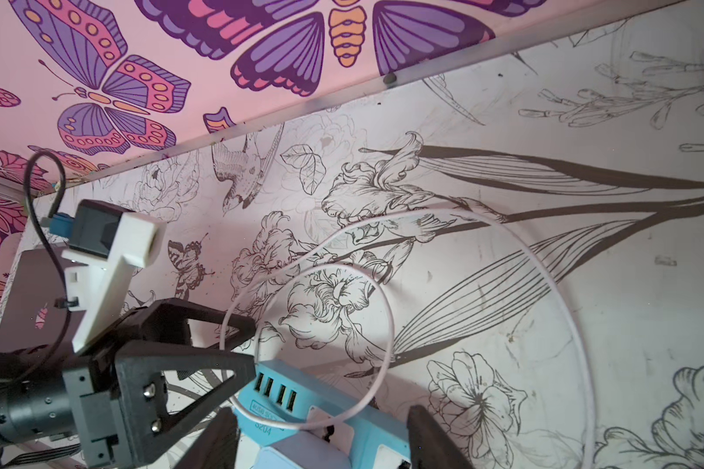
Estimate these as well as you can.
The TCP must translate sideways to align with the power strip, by 2.6 centimetres left.
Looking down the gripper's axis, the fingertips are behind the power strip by 8.5 centimetres.
